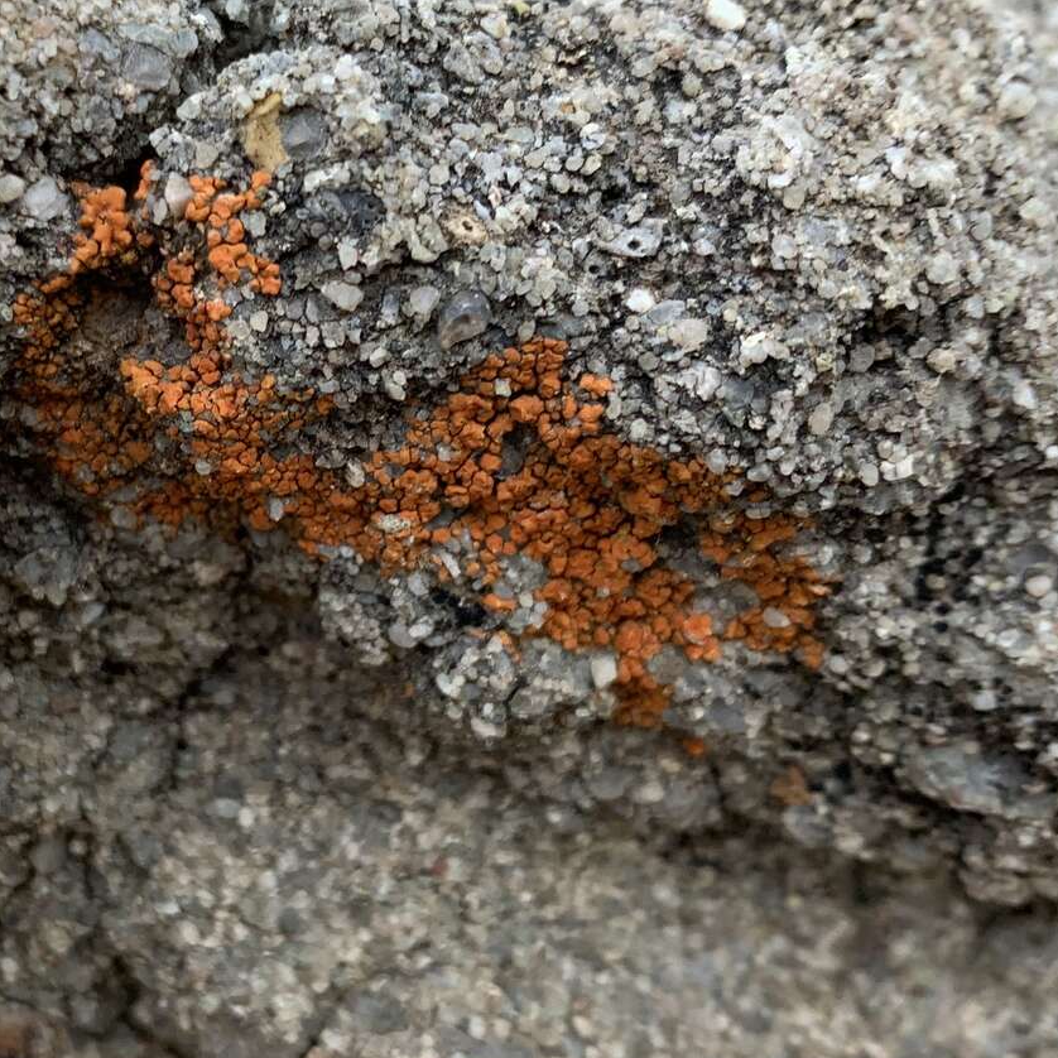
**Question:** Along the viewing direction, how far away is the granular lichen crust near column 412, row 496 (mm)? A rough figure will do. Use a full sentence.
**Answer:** The distance from the camera to the granular lichen crust near column 412, row 496 is 88 mm.

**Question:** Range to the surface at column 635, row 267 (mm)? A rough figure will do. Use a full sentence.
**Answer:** The range from the camera to the surface at column 635, row 267 is 84 mm.

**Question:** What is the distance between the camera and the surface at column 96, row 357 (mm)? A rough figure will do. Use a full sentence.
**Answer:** The depth at the surface at column 96, row 357 is 88 mm.

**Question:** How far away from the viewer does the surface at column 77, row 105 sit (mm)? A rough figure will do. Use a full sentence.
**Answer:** Measured from the camera, the surface at column 77, row 105 is 84 mm away.

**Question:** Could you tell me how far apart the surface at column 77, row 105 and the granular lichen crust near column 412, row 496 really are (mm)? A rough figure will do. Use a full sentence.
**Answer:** The distance from the surface at column 77, row 105 to the granular lichen crust near column 412, row 496 is 16 mm.

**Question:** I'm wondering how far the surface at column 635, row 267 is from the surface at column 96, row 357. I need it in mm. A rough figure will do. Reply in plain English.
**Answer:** Straight-line distance, the surface at column 96, row 357 to the surface at column 635, row 267: 17 mm.

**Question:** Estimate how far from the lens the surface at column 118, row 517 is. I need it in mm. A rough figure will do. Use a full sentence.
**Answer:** The distance from the camera to the surface at column 118, row 517 comes out to 92 mm.

